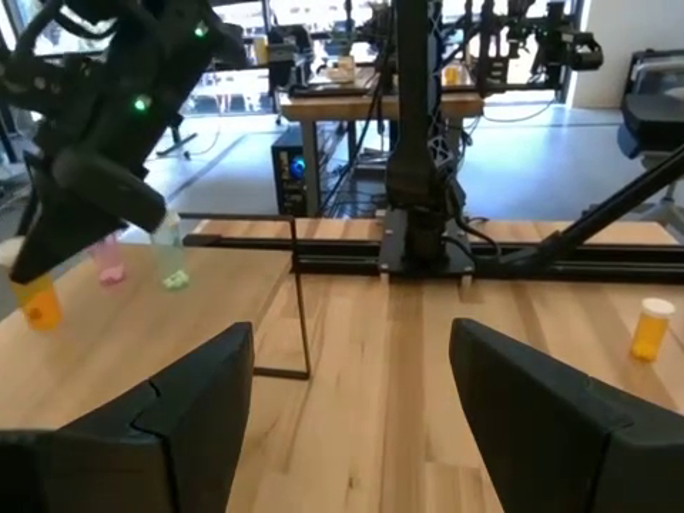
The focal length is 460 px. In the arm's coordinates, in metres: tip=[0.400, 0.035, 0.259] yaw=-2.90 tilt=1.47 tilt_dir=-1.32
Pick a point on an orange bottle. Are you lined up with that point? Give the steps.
Orange bottle: at (36, 297)
Going straight down, the gripper lands: below the image
Error right in the image ≈ -0.209 m
Error up in the image ≈ 0.188 m
Image right, in the arm's axes = (cos(yaw), sin(yaw)) = (cos(-2.90), sin(-2.90)) = (-0.971, -0.239)
Image up, in the arm's axes = (-sin(yaw), cos(yaw)) = (0.239, -0.971)
Move = error right · image right + error up · image up = -0.209 · (-0.971, -0.239) + 0.188 · (0.239, -0.971) = (0.248, -0.133) m
New position = tip + move = (0.400, 0.035) + (0.248, -0.133) = (0.648, -0.098) m
Distance to move = √(0.248² + (-0.133)²) = 0.281 m
Lined up (within 0.02 m)? 0.281 ≥ 0.02, so no
